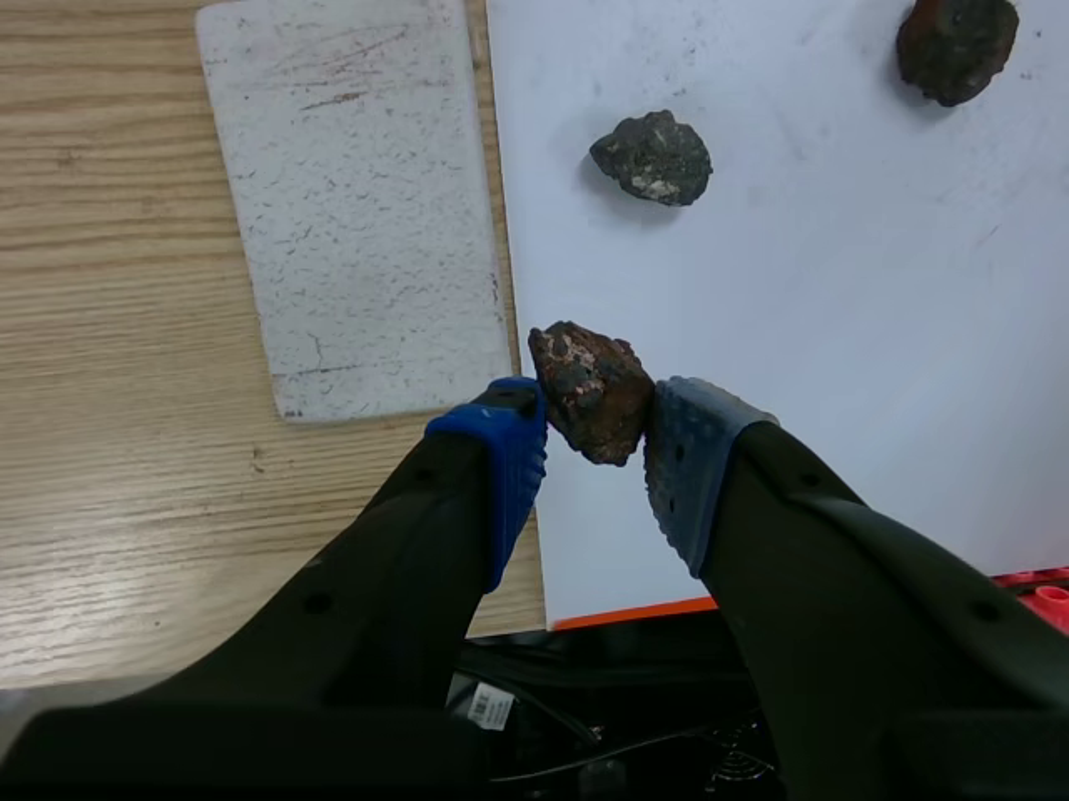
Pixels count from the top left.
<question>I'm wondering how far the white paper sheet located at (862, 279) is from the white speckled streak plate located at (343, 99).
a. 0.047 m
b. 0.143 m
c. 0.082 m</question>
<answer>b. 0.143 m</answer>
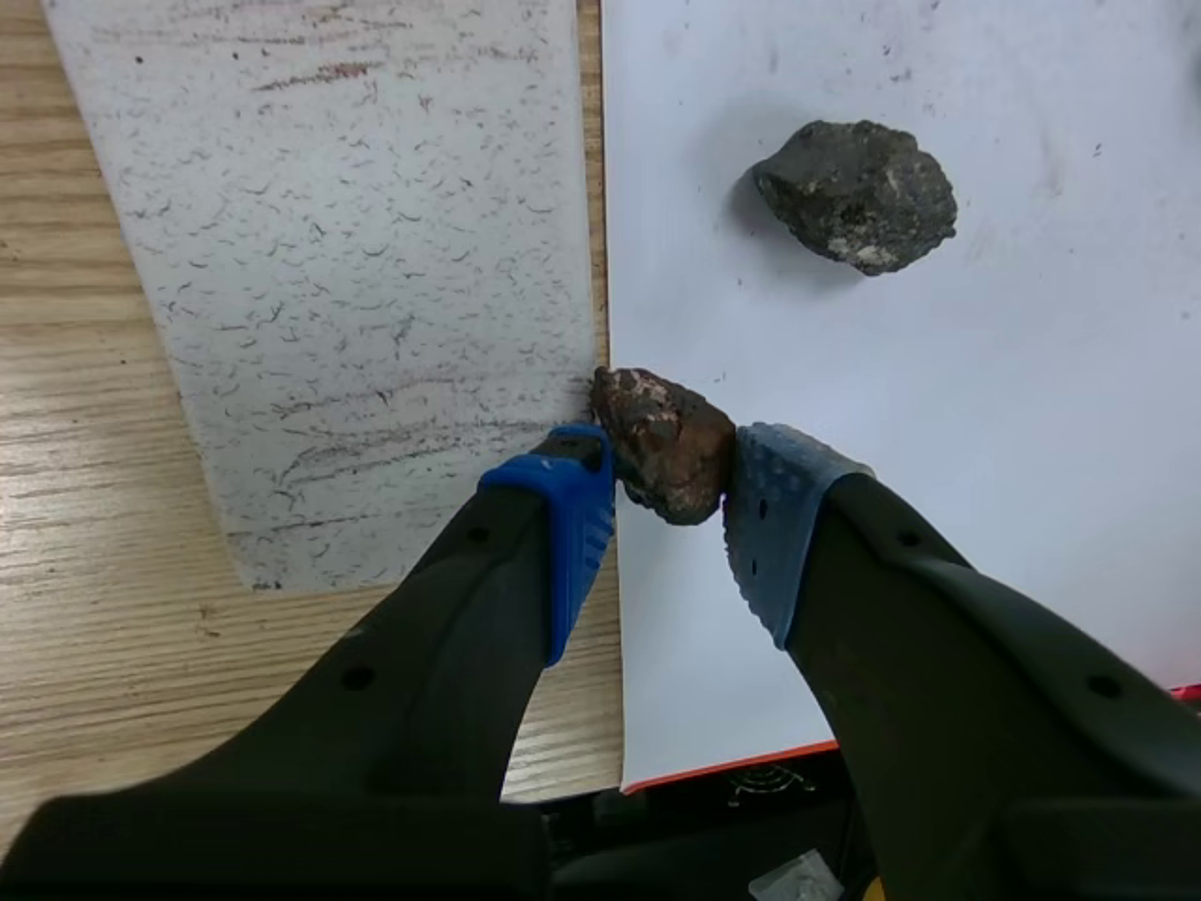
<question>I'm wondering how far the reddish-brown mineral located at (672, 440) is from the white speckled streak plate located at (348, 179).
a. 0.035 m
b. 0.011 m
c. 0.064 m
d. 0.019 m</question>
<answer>c. 0.064 m</answer>
